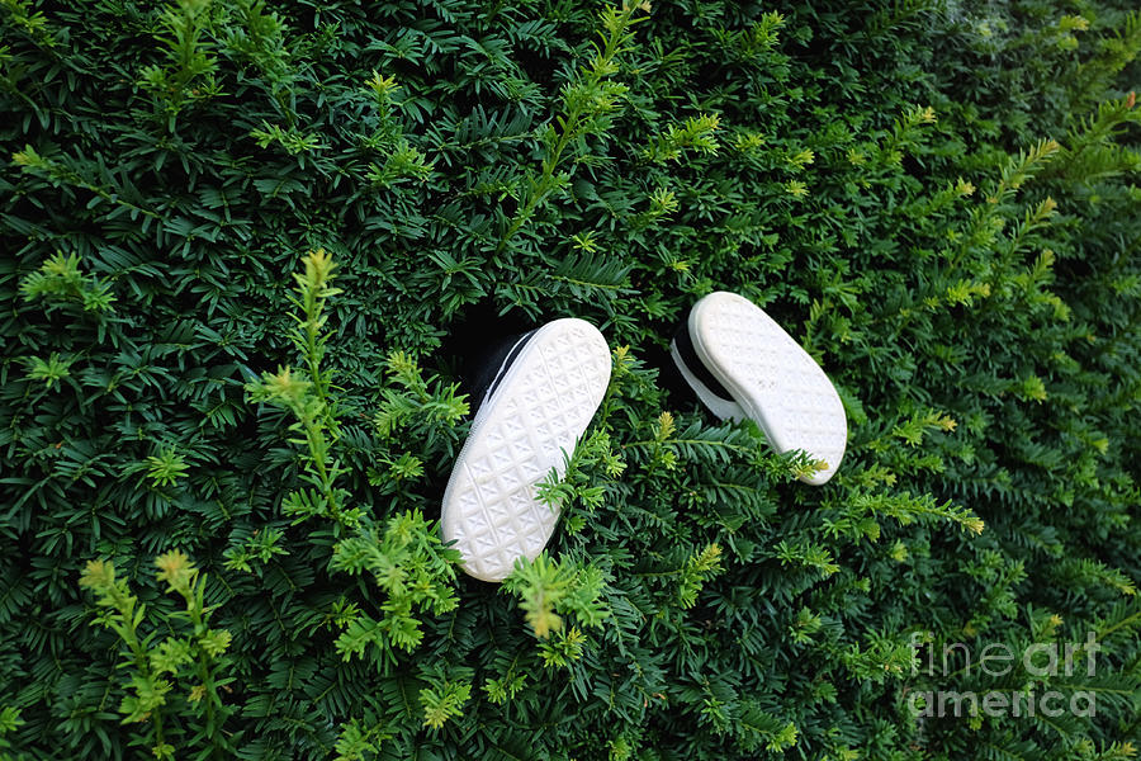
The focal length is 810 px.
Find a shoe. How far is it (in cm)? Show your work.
Location: (524, 445)
Endpoints: (468, 572), (577, 318)
Apparent span = sqrt((577 - 468)^2 + (572 - 318)^2) = 276 px
True span: about 17.5 cm
Distance from the camera = focal length * true span / apparent span = 810 * 17.5 / 276 = 51.4 cm
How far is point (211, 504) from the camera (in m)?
0.492
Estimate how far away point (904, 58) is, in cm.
71.2
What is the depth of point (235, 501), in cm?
49.7
